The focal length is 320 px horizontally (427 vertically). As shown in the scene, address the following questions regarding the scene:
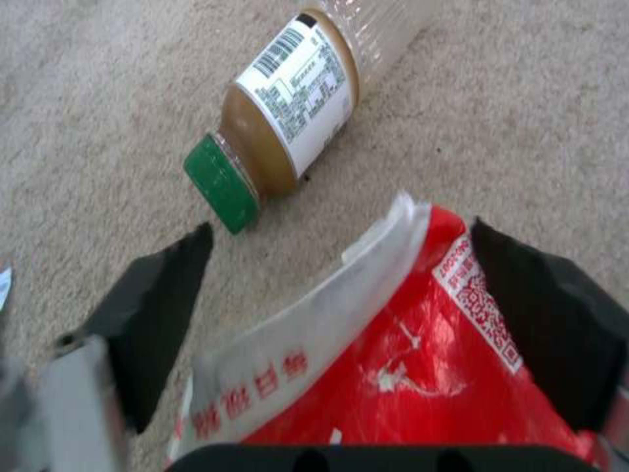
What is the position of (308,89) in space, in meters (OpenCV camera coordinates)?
(-0.003, -0.054, 0.155)

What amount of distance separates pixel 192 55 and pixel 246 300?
193mm

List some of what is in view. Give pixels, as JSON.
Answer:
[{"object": "red-and-white crinkled plastic wrapper", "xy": [393, 354]}]

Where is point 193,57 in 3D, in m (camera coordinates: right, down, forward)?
(-0.105, -0.116, 0.275)

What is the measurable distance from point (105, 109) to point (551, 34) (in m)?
0.334

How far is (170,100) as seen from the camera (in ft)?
0.847

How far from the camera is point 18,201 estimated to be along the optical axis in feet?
0.829

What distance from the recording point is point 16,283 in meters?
0.216

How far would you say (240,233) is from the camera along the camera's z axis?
18.7 cm

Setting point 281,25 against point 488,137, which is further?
point 281,25

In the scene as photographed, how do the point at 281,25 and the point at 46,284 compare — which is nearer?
the point at 46,284

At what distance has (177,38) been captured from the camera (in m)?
0.293

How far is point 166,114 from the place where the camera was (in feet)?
0.826

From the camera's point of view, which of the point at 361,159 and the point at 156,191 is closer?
the point at 361,159

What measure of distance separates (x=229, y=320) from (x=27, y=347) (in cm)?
13.3

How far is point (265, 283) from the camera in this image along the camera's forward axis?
0.170 meters

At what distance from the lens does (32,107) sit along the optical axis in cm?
30.6

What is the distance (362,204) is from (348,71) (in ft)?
0.172
